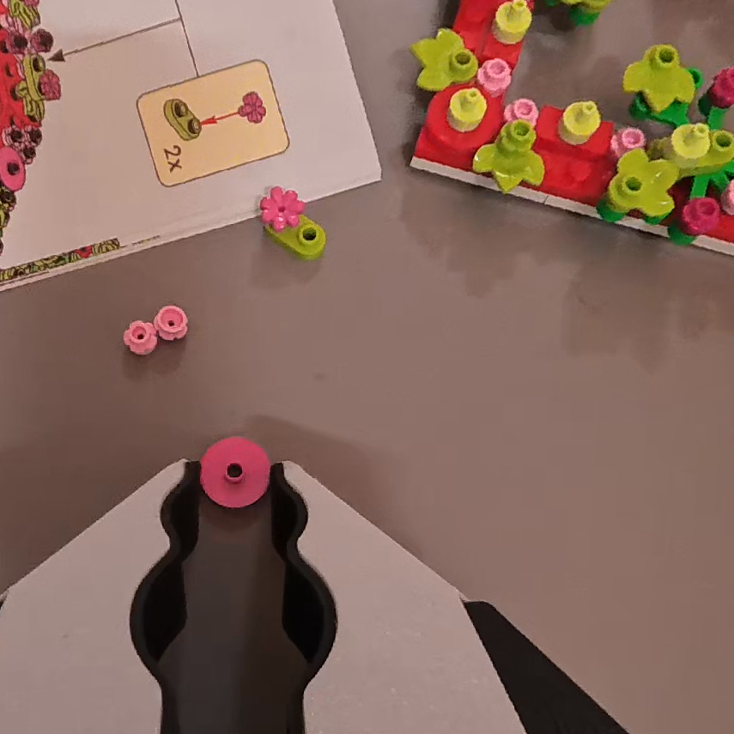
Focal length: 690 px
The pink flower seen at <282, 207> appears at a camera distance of 170 mm.
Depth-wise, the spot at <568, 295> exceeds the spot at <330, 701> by 106 mm.
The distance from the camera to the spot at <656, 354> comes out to 177 mm.
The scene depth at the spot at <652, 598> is 156 mm.
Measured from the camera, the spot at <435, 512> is 157 mm away.
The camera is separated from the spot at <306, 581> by 97 mm.
